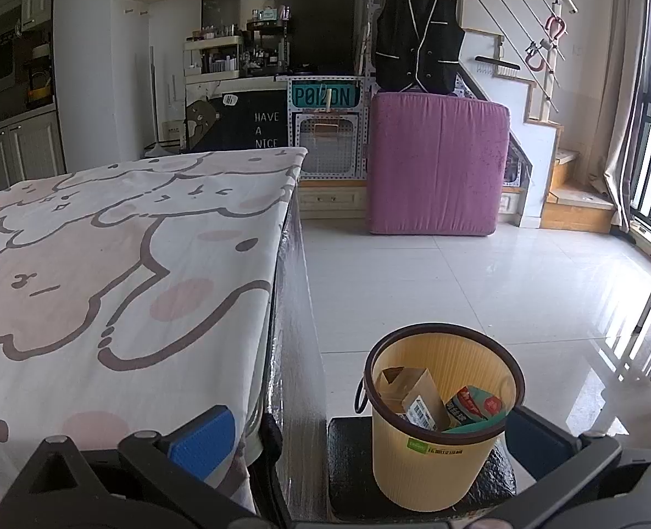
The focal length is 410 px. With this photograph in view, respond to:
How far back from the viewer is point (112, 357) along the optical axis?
0.239 metres

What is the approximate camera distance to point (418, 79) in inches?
75.33

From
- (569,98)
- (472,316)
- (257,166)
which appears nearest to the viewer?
(257,166)

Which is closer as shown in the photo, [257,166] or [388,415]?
[388,415]

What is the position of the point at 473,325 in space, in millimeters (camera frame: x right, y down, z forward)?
(566, 228, 1487)

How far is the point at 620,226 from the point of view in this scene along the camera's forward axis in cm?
225.2

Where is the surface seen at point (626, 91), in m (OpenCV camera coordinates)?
(1.963, -1.266, 2.047)

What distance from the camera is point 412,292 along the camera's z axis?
169.9 cm

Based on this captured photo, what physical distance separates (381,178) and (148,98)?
64.12 inches

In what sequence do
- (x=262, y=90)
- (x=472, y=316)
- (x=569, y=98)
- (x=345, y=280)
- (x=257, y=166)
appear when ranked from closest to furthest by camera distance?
(x=257, y=166) < (x=472, y=316) < (x=345, y=280) < (x=262, y=90) < (x=569, y=98)

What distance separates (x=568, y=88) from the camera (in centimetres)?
229.4

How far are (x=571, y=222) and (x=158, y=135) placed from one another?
274.7 cm

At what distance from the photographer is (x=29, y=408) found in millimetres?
196

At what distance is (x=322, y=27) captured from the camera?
2.198 metres

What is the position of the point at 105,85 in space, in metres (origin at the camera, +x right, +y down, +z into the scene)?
(-1.255, -1.036, 1.919)

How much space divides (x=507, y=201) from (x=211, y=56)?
1925 millimetres

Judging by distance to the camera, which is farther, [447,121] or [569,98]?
[569,98]

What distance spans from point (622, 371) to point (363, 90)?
1.774 metres

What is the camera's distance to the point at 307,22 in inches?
85.98

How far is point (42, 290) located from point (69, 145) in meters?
2.300

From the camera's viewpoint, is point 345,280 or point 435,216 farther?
point 435,216

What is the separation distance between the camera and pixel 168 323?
271 millimetres

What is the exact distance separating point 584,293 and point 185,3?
2.819m
